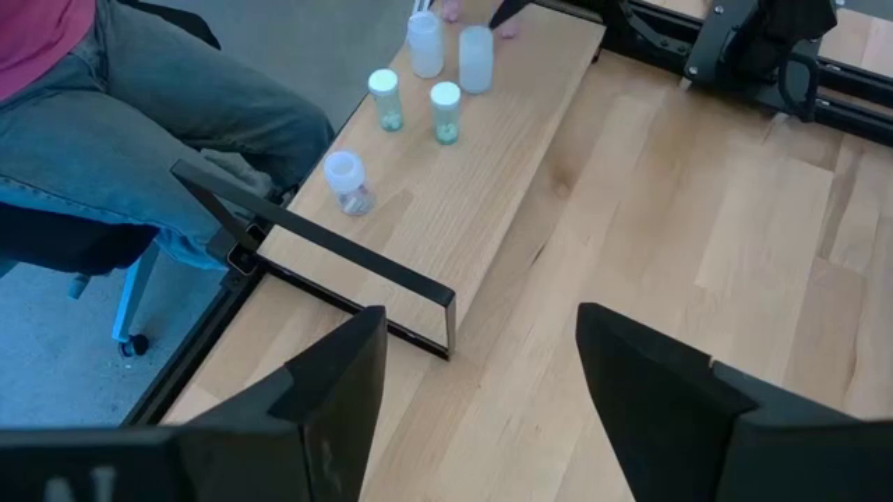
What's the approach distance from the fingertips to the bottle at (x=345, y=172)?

Approximately 0.270 m.

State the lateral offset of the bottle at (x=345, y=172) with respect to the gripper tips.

0.097 m left or so.

